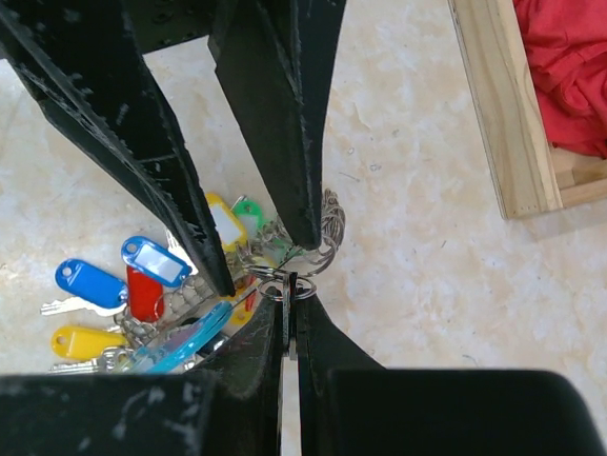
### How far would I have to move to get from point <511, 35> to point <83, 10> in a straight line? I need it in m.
Around 0.365 metres

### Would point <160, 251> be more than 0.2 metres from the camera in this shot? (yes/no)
Yes

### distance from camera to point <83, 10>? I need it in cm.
Around 6.8 centimetres

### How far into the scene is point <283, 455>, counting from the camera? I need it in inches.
Around 2.5 inches

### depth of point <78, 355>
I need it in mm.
Around 266 millimetres

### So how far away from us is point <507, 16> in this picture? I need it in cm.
Around 34.1 centimetres

